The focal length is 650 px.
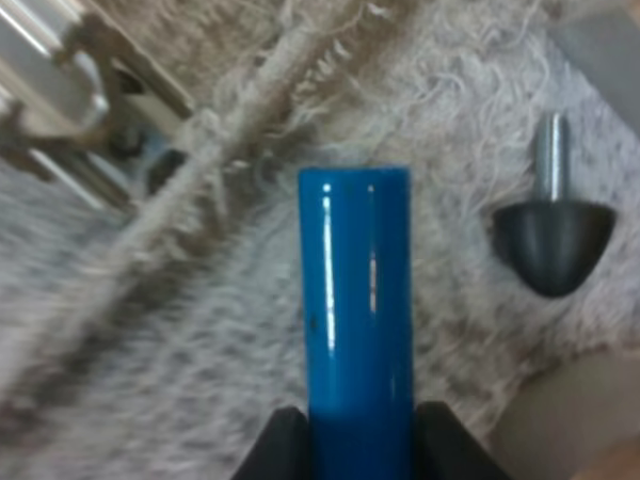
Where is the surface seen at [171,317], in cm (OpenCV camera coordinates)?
(-2.7, 1.4, 11.7)

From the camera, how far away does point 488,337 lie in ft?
0.388

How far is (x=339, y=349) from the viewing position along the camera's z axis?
3.28 inches

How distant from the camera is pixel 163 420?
0.121 metres

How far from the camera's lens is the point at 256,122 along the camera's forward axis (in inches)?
4.17

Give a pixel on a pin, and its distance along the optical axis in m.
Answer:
[550, 237], 0.104 m

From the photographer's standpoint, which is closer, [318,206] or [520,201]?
[318,206]

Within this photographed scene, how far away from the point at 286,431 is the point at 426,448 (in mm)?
17

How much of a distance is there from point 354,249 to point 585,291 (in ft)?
0.187

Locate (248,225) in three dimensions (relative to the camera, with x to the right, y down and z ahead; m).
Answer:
(-0.013, -0.003, 0.114)

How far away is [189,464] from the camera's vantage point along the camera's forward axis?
0.122 metres

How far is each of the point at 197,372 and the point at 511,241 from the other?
60mm

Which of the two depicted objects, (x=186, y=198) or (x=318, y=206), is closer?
(x=318, y=206)

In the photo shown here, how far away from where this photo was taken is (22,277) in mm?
110

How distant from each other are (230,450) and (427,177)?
0.062 meters

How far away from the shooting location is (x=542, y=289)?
0.108m

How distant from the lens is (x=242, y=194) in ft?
0.369

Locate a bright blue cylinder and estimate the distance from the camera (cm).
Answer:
(356,339), 8.3 cm
